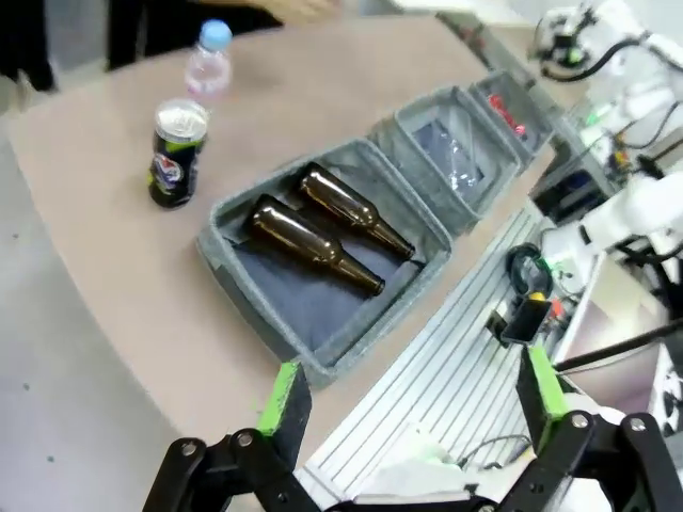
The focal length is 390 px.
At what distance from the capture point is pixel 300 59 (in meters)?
0.667

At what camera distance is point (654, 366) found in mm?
861

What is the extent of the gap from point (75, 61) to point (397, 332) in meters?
1.951

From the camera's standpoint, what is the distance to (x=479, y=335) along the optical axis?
2.611 feet

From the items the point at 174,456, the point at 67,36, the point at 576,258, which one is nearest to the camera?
the point at 174,456

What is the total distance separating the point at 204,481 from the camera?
0.092 meters

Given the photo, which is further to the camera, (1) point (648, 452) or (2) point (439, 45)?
(2) point (439, 45)

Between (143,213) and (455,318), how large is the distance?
24.49 inches

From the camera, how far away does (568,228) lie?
3.124 ft

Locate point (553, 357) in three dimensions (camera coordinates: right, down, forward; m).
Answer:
(0.522, 0.237, 0.839)

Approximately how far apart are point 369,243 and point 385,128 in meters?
0.187

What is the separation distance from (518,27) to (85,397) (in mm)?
2735

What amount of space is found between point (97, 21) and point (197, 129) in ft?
6.711

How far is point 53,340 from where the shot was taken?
38.92 inches

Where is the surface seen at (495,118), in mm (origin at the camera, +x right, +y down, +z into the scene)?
(332, -309, 753)

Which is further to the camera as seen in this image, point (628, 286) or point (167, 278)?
point (628, 286)

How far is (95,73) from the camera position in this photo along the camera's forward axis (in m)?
1.414

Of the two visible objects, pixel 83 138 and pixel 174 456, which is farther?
pixel 83 138

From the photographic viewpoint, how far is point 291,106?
1.985 ft

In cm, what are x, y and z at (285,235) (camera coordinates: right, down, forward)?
(-6.6, -3.1, 44.9)

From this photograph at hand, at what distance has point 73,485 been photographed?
837 millimetres

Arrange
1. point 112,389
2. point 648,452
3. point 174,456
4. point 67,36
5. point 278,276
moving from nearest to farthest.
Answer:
point 648,452
point 174,456
point 278,276
point 112,389
point 67,36

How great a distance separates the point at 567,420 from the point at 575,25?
0.955m
